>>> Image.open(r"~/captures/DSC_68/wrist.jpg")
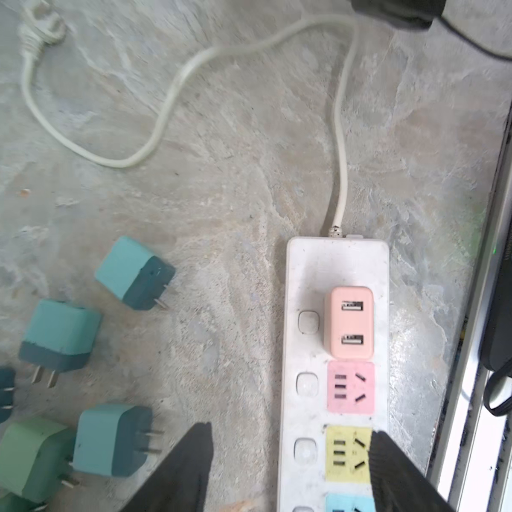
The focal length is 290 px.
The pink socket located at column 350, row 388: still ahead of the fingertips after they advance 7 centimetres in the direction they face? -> Yes
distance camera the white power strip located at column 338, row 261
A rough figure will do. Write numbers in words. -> Twenty-two centimetres
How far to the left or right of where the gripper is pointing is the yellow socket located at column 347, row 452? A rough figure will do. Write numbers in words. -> Four centimetres to the right
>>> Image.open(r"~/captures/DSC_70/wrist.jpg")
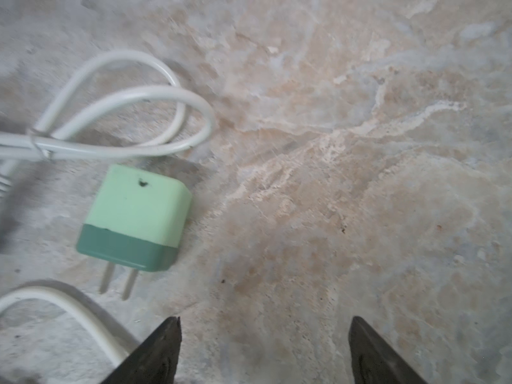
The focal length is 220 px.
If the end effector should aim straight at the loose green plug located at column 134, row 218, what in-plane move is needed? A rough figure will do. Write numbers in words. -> Six centimetres to the left and three centimetres up
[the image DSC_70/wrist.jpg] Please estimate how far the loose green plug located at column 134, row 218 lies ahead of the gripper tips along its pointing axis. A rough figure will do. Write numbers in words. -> Three centimetres
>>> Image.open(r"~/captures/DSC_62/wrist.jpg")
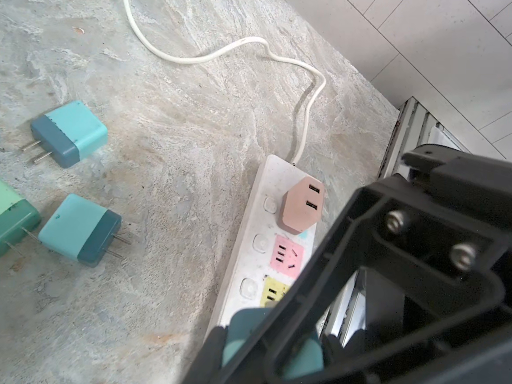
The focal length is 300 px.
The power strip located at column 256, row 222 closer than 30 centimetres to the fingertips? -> Yes
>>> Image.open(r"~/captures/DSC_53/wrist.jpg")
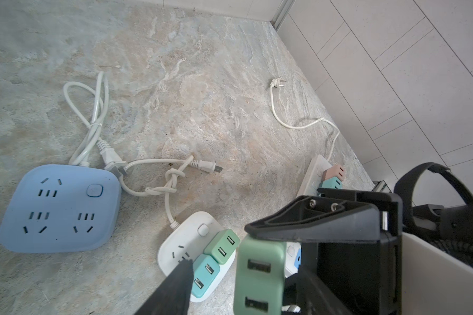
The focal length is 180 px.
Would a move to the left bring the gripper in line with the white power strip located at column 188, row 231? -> Yes
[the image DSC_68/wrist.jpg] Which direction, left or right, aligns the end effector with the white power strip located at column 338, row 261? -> Right
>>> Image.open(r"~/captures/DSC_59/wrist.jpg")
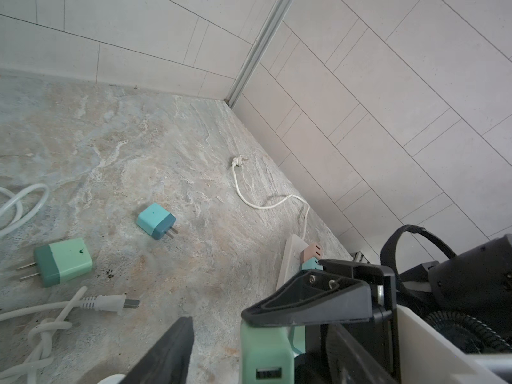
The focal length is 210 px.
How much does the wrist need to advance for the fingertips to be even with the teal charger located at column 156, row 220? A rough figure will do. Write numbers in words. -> Twenty-four centimetres
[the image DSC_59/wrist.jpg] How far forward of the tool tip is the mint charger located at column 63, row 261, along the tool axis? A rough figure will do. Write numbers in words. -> Fourteen centimetres
